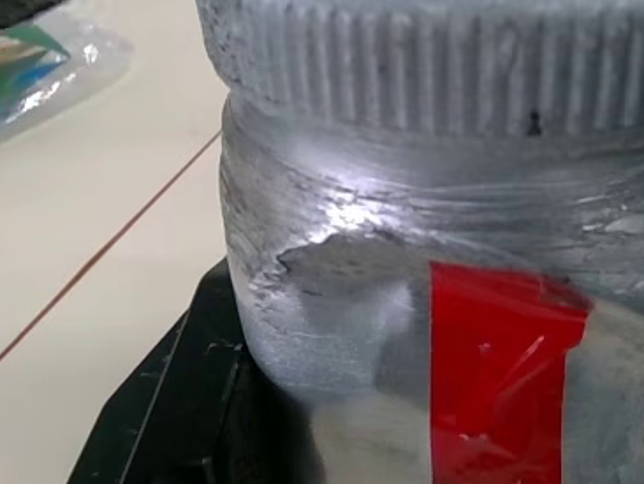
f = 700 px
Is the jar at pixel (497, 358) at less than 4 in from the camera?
Yes.
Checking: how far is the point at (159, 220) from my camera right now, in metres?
About 0.345 m.
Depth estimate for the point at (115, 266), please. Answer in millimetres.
About 317 mm.
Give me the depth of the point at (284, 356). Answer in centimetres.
About 6.4 cm.
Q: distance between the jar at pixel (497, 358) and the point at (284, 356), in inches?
About 0.8 in.
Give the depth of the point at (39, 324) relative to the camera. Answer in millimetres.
About 290 mm.
